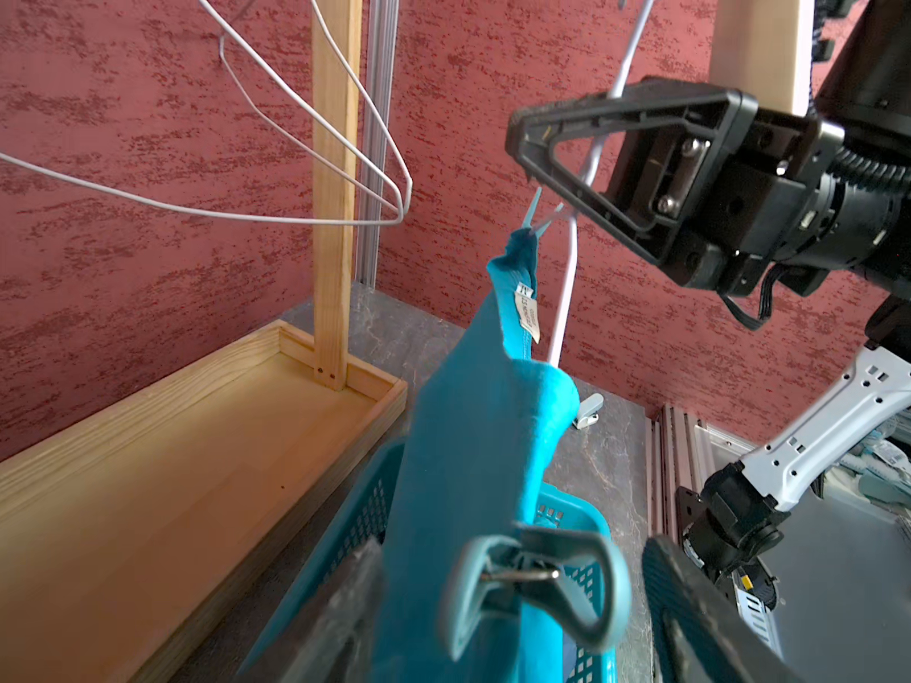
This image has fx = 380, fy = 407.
- In 3D, how far are the fingertips from the teal basket near (360,520) (cm)? Reply in plain English.
- The gap between the jaw tips and the teal basket near (360,520) is about 32.8 centimetres.
